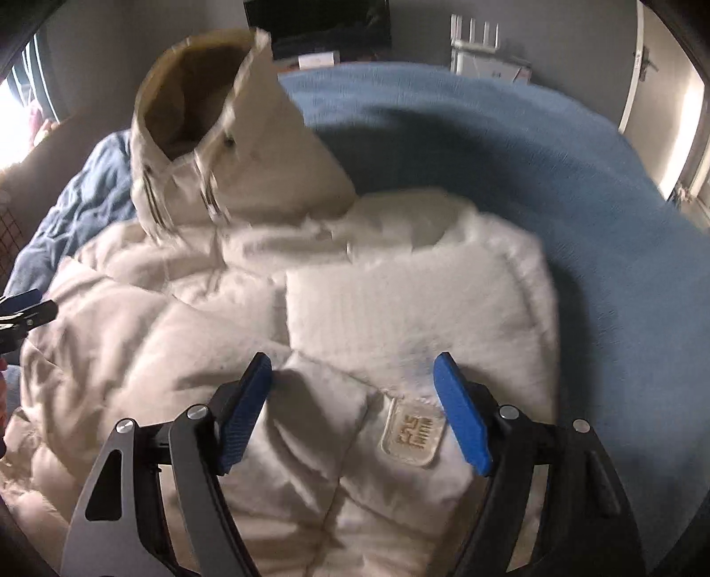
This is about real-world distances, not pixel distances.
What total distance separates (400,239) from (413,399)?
0.114 m

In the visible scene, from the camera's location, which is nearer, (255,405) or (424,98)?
(255,405)

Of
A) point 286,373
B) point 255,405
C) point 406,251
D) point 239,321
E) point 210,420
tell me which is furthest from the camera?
point 406,251

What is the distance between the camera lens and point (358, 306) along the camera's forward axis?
15.0 centimetres

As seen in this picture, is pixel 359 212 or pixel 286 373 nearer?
pixel 286 373

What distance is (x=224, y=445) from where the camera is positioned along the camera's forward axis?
64 mm

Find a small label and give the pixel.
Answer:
[413, 435]

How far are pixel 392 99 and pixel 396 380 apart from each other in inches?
15.05

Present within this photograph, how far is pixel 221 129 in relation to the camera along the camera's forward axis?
158 mm

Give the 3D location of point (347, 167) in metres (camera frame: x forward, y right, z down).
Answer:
(0.283, -0.005, -0.137)

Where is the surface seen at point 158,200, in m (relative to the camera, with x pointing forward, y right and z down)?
(0.209, -0.191, -0.089)

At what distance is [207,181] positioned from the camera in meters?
0.179

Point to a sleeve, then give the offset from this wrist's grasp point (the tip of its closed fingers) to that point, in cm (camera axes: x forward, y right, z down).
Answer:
[400, 302], offset (1.9, 2.5, -3.0)

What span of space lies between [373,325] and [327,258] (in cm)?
7.3

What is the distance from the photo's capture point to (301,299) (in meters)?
0.160

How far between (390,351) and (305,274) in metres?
0.078

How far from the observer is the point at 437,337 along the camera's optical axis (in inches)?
5.25

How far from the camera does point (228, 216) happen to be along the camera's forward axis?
201 millimetres

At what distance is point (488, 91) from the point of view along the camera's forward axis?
330 millimetres
